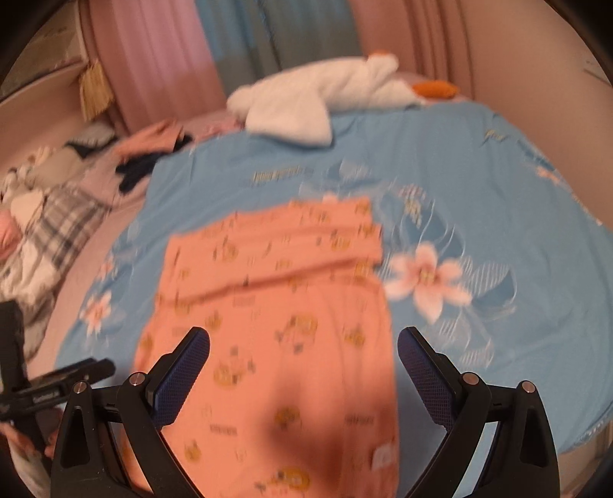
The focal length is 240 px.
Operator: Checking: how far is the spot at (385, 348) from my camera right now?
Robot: Somewhere near 0.207 m.
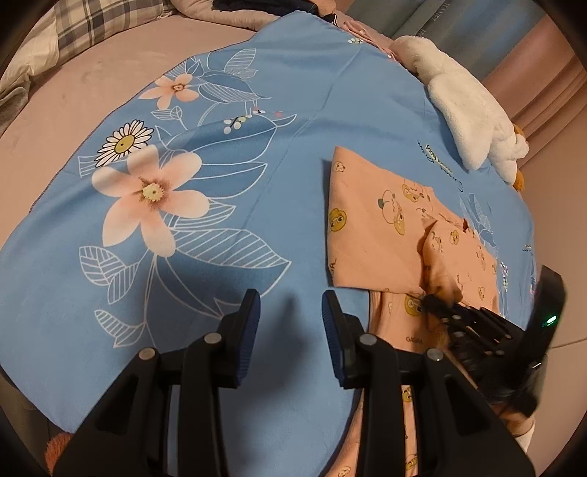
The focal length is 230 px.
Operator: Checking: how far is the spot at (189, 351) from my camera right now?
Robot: Somewhere near 0.065 m.
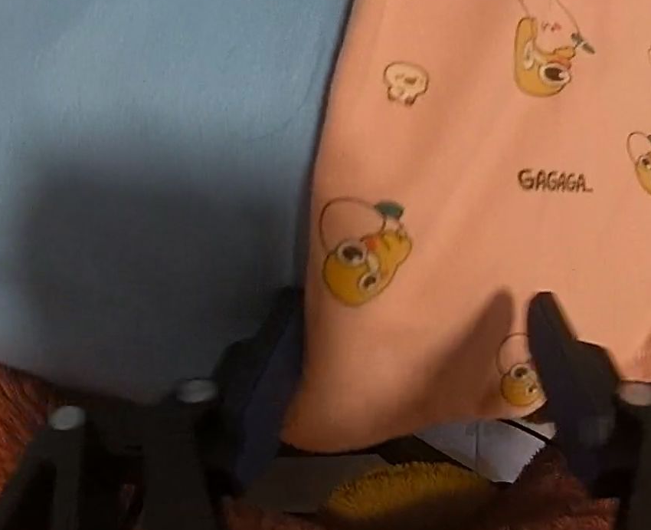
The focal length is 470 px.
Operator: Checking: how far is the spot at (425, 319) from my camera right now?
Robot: Somewhere near 0.114 m.
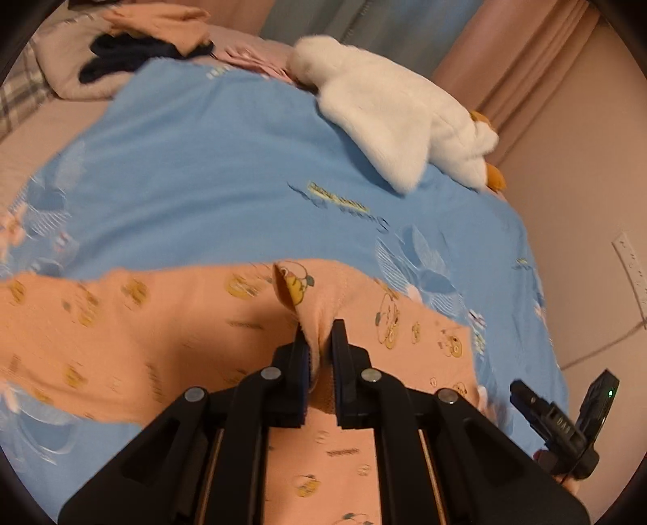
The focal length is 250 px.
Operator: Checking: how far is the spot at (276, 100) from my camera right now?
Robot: Somewhere near 0.374 m.
